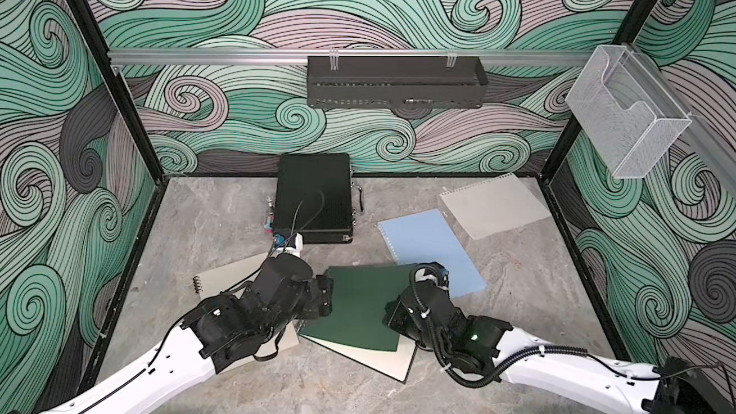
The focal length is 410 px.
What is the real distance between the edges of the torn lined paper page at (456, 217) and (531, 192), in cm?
25.4
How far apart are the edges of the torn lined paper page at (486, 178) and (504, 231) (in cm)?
18.8
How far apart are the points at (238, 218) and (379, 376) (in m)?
0.562
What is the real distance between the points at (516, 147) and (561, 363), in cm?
85.4
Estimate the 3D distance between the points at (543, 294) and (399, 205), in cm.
42.6
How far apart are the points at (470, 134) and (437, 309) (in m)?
0.716
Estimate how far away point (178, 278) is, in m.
1.015
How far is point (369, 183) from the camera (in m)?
1.224
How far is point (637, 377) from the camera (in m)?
0.453
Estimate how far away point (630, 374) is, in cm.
45.9
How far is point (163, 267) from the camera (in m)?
1.034
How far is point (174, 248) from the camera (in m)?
1.073
